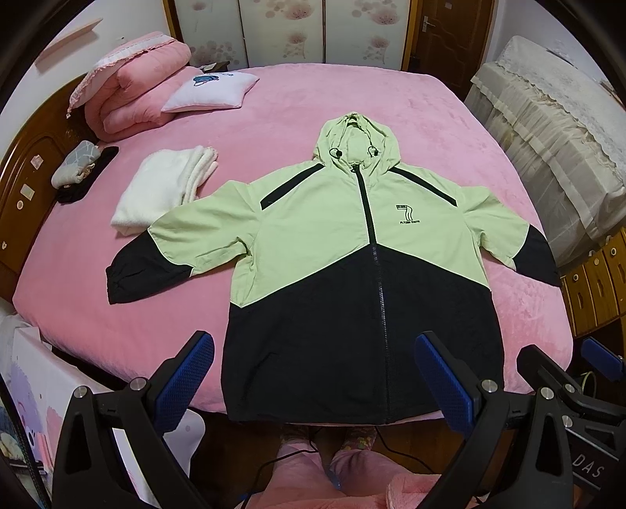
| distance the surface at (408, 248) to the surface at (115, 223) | 686 mm |
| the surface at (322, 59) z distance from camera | 1424 mm |
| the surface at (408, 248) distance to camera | 447 mm |
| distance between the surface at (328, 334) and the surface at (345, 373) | 69 mm |
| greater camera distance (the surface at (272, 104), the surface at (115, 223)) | the surface at (272, 104) |
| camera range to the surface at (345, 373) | 347 mm |
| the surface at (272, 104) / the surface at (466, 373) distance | 1004 mm |
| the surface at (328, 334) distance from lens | 376 mm |
